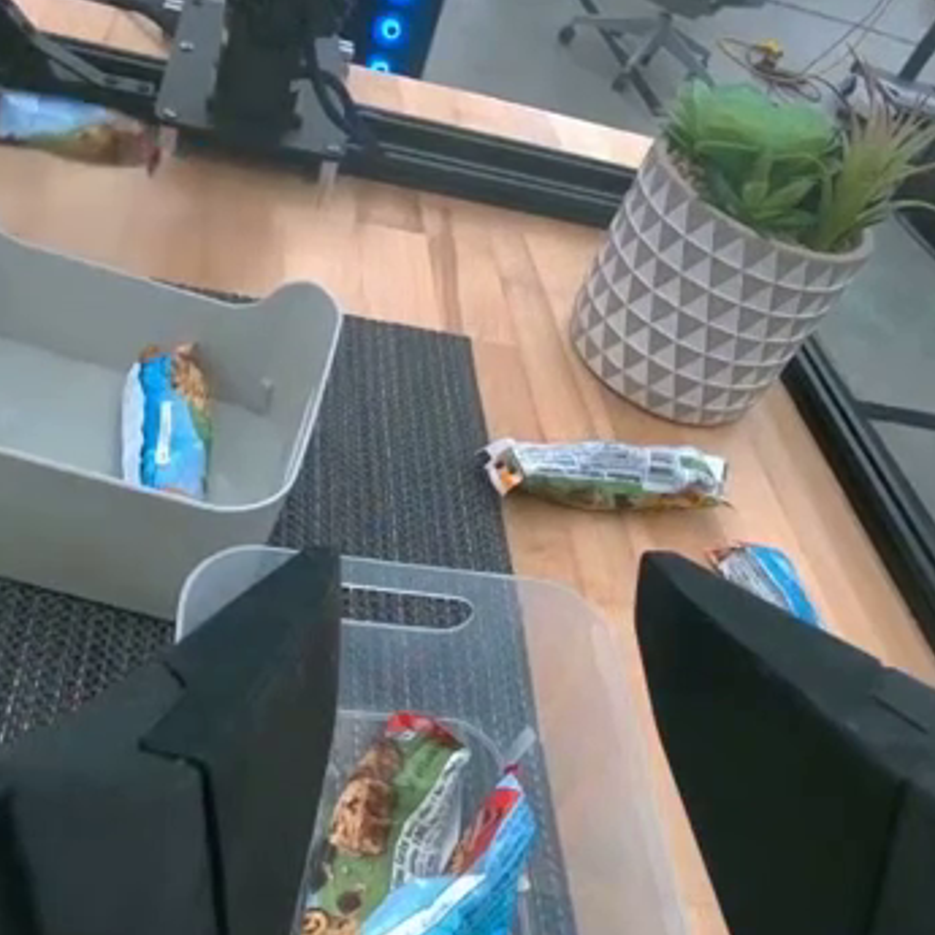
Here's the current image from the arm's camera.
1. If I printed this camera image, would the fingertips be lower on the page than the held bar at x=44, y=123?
Yes
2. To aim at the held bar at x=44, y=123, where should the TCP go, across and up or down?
Left 193mm; up 60mm
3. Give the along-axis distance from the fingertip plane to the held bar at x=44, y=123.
Approx. 368mm
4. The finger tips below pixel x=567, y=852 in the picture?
No
